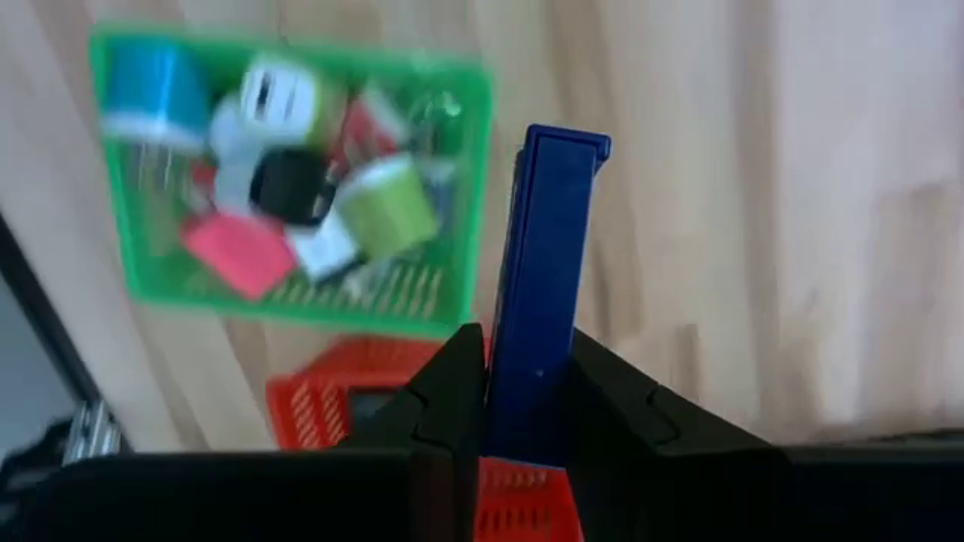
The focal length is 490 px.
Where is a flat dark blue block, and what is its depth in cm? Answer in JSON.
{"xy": [543, 256], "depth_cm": 8.5}
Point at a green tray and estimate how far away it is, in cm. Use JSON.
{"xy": [163, 286], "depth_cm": 23.7}
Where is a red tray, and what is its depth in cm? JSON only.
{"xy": [350, 395], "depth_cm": 28.6}
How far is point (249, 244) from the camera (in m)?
0.223
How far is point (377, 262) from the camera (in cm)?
23.2
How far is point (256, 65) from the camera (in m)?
0.192
